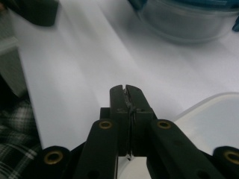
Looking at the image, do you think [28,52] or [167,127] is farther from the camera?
[28,52]

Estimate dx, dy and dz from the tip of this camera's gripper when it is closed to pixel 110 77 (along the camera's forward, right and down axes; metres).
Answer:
(0.067, -0.013, -0.020)

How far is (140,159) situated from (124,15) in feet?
0.591

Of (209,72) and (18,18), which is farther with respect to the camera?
(18,18)

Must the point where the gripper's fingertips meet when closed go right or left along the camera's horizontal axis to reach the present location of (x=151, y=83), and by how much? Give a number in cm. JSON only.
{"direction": "right", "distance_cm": 3.1}

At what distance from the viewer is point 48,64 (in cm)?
18.7

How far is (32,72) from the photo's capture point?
0.597 ft

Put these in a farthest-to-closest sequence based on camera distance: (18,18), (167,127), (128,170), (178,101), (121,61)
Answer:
(18,18)
(121,61)
(178,101)
(128,170)
(167,127)

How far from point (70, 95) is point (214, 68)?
159 mm

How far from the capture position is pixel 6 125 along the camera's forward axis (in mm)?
247

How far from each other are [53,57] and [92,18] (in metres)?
0.077

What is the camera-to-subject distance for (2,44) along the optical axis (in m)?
1.036

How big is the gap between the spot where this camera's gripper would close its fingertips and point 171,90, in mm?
80

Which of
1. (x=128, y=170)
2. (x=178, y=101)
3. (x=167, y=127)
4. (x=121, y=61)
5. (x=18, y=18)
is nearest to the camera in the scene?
(x=167, y=127)

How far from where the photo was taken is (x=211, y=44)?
0.198 meters

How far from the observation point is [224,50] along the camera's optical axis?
0.194m

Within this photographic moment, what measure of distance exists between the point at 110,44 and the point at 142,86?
69 mm

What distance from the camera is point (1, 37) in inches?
41.76

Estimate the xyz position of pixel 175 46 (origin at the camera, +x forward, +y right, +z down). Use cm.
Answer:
(19.7, 6.6, -5.1)

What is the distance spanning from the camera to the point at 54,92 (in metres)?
0.172

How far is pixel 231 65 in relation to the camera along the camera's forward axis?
0.609ft

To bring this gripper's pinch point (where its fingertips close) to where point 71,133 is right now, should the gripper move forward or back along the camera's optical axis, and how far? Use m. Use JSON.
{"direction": "forward", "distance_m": 0.041}

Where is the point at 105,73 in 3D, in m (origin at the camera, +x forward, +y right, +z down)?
(0.182, -0.017, -0.018)

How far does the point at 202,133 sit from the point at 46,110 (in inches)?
6.05

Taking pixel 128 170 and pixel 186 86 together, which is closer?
pixel 128 170

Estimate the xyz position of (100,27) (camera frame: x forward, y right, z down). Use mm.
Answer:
(211, -25, -82)

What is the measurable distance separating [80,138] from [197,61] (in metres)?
0.152
